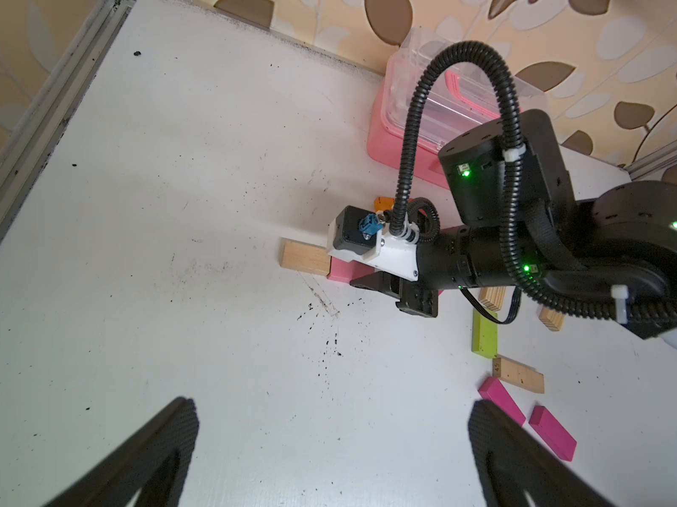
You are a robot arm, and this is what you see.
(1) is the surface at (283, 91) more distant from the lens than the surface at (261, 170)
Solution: Yes.
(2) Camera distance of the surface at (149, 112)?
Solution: Around 0.361 meters.
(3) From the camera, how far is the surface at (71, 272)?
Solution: Around 0.276 meters.
